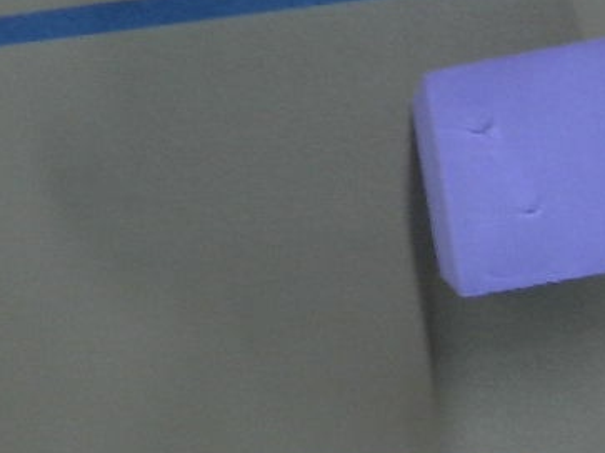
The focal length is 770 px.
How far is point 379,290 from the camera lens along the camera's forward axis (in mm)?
268

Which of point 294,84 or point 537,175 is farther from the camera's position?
point 294,84

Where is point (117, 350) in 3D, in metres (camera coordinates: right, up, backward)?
(-0.066, -0.044, -0.276)

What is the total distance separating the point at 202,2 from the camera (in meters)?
0.269

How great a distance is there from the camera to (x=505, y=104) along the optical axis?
7.98 inches

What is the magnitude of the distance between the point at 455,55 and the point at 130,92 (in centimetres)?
11.4

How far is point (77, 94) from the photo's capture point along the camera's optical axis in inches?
10.80

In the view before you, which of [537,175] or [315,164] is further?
[315,164]

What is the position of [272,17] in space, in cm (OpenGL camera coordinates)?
(-1.0, 7.3, -26.8)

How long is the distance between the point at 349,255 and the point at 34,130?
4.72 inches

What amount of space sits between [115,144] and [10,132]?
1.49 inches

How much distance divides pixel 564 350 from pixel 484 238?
8.2cm

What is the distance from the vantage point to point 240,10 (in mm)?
268

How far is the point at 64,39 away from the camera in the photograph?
0.900 feet

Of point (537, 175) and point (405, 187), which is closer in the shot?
point (537, 175)

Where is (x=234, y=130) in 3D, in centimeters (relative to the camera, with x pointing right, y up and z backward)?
(-2.4, 3.4, -27.0)

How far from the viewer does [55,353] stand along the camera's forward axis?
27.8 centimetres

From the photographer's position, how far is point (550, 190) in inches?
7.93

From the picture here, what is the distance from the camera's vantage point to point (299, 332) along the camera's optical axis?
0.271 metres

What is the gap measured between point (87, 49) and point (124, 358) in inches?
4.34

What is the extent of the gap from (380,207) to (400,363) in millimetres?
55
